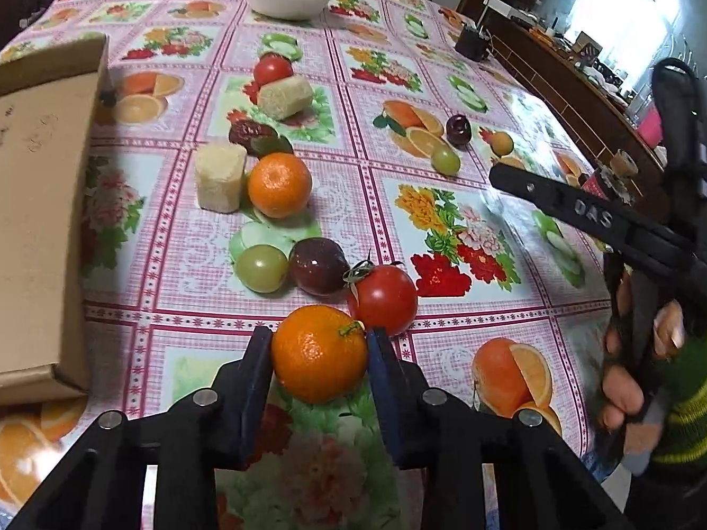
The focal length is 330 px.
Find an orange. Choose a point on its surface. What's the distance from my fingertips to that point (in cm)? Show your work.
Where the fingertips would meet: at (318, 336), depth ≈ 13.1 cm
Orange: at (319, 354), depth ≈ 10.1 cm
Forward = object depth - fingertip depth = 10.1 - 13.1 = -3.0 cm
Right of the fingertips ≈ 0.0 cm
Down from the fingertips ≈ -0.2 cm
Distance = sqrt(forward^2 + right^2 + down^2) = sqrt((-3.0)^2 + 0.0^2 + (-0.2)^2) = 3.0 cm
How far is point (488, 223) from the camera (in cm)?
22.4
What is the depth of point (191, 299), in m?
0.142
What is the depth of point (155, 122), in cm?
20.3
